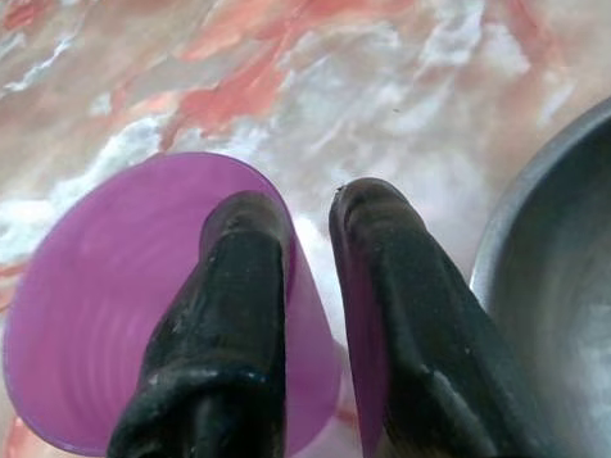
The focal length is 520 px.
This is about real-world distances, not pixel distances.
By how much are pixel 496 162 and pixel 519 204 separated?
0.188 feet

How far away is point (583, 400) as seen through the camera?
14.6 centimetres

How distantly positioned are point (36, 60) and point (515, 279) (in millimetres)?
395

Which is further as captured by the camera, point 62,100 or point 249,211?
point 62,100

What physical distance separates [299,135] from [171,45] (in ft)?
0.485

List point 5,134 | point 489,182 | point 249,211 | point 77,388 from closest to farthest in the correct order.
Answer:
point 249,211
point 77,388
point 489,182
point 5,134

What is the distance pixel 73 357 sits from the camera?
0.434ft

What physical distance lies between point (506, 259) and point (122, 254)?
0.113m

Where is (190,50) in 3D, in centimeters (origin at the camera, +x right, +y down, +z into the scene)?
(-7.5, -11.6, 33.8)

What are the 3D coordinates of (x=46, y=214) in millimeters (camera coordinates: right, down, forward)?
(-147, -8, 287)

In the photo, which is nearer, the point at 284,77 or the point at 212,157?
the point at 212,157

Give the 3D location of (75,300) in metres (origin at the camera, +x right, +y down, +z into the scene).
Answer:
(-0.064, 0.020, 0.139)

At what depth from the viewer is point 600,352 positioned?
152 millimetres

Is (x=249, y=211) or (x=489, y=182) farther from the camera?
(x=489, y=182)

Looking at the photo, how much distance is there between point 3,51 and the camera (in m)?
0.427

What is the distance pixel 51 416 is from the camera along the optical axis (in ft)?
0.393

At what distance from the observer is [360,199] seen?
0.316 feet

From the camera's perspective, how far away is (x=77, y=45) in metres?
0.392

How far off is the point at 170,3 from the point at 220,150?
0.591ft

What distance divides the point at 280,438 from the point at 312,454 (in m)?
0.107

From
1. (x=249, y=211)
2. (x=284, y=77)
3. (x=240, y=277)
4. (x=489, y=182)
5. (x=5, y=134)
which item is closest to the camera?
(x=240, y=277)

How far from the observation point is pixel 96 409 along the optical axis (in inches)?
5.03

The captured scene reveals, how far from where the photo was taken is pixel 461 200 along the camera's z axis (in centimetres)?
20.8
